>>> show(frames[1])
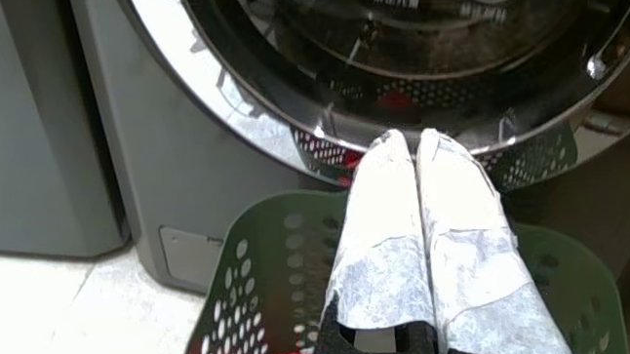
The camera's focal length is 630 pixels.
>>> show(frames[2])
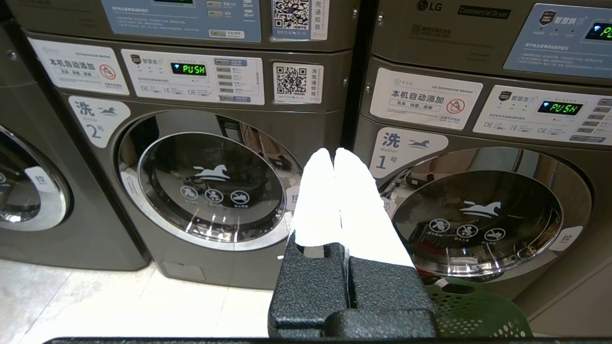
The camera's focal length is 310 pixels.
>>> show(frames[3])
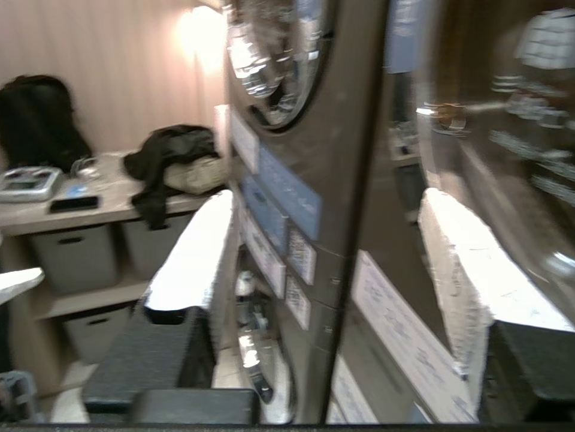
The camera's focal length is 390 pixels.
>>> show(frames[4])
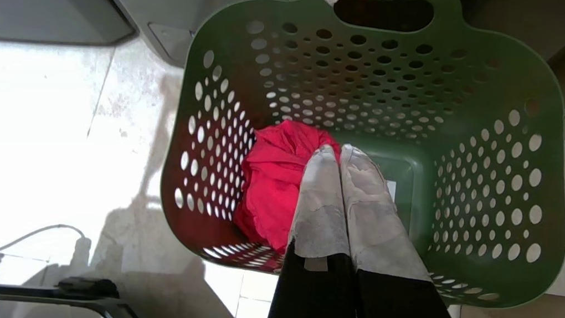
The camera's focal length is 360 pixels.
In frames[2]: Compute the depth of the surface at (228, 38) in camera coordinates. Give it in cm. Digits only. 57
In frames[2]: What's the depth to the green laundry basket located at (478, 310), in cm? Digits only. 103
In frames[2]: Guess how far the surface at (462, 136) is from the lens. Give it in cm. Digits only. 64
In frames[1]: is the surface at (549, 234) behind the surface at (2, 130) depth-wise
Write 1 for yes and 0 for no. 0
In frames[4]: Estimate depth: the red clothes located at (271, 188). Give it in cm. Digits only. 55
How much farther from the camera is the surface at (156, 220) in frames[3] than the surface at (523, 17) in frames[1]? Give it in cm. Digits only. 80
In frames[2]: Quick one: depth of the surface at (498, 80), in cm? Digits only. 55
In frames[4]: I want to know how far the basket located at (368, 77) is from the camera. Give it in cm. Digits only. 47
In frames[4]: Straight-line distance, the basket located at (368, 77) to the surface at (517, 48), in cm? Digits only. 17
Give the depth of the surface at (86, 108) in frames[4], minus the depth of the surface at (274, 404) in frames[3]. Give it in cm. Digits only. -39
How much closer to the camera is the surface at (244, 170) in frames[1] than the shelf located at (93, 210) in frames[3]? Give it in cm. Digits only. 51
